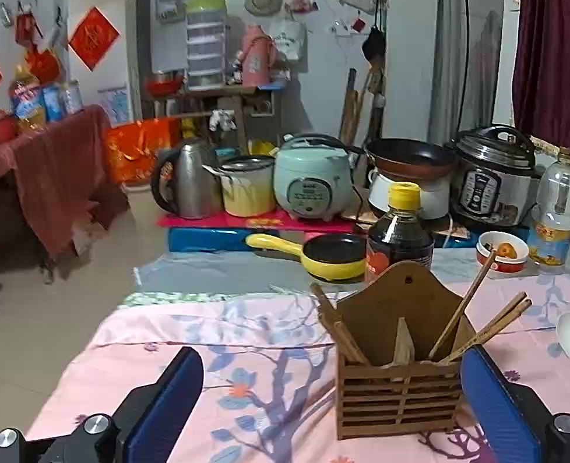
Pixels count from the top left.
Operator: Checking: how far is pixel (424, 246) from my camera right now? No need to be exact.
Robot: 35 cm.
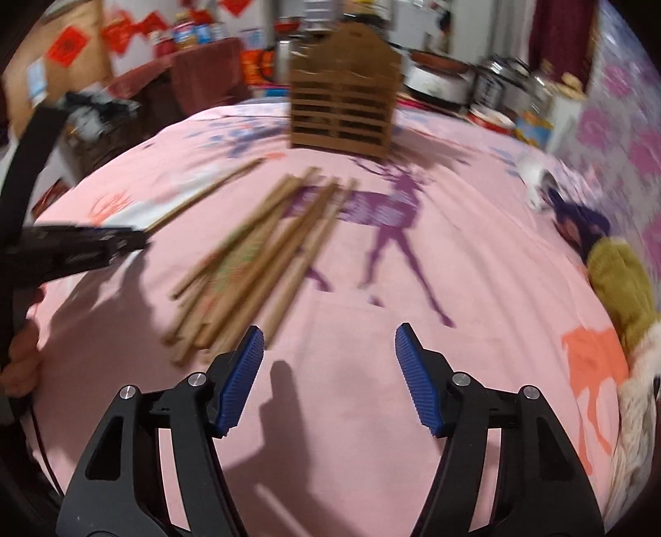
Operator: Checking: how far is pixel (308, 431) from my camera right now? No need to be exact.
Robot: 10 cm.
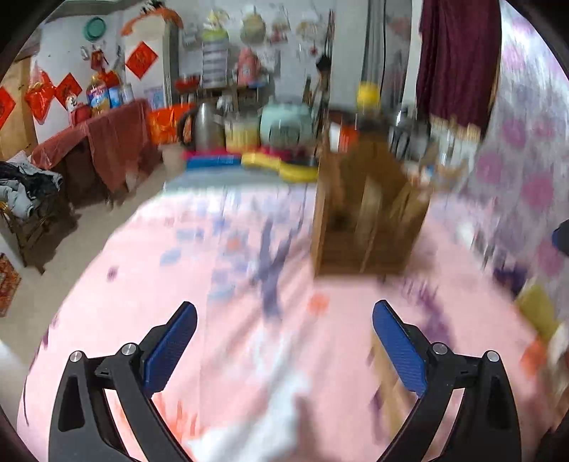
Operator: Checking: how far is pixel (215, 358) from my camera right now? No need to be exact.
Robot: 20 cm.
